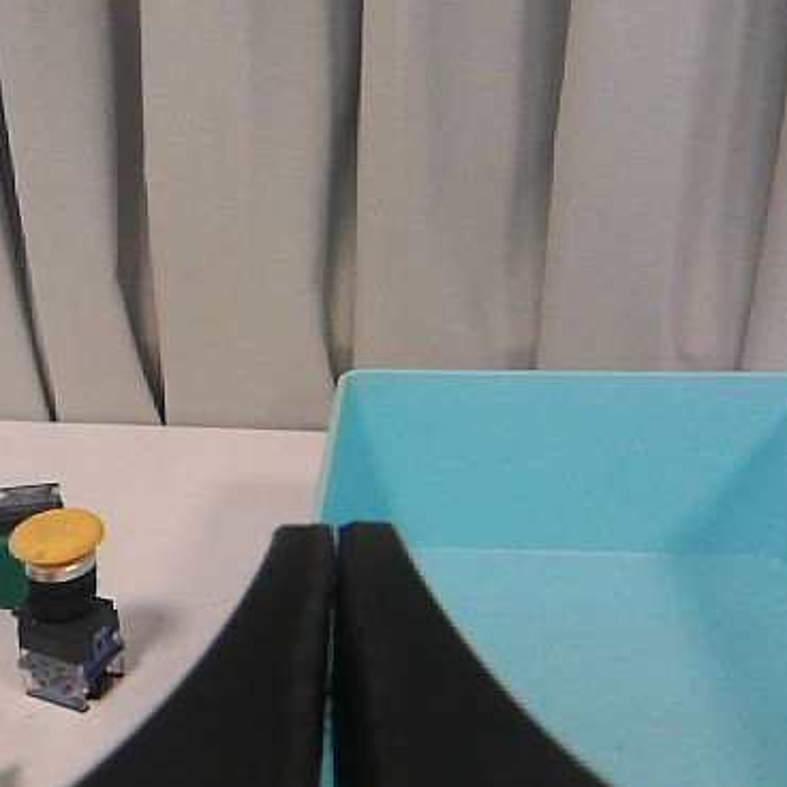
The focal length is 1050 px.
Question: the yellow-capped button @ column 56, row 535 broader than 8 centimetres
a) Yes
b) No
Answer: b) No

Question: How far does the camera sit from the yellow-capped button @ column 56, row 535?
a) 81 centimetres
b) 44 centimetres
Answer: b) 44 centimetres

